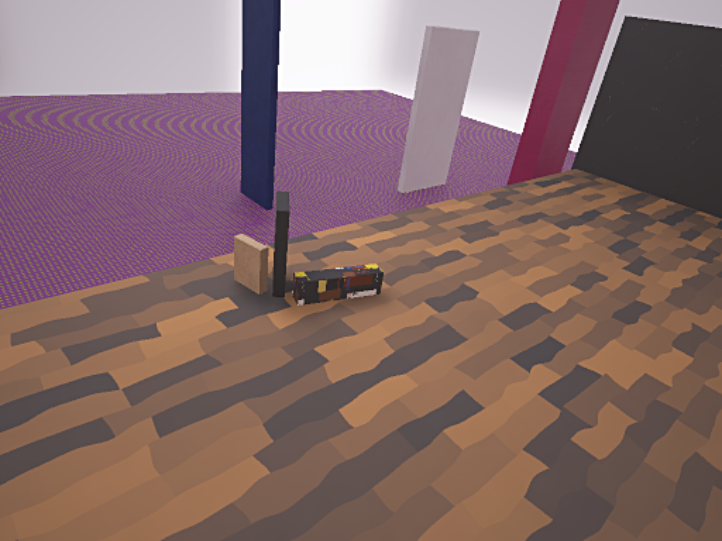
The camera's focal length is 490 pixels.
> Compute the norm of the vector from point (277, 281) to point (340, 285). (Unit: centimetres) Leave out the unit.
7
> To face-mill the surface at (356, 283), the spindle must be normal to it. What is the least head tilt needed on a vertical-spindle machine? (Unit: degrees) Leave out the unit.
89
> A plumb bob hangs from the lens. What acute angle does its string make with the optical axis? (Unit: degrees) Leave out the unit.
61
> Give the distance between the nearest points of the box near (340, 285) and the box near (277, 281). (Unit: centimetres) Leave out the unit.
1
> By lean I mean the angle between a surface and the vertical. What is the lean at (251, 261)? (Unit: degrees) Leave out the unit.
0
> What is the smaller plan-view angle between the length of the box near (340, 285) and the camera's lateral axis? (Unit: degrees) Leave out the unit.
25
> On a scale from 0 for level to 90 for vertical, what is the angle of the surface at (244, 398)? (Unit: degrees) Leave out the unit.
0
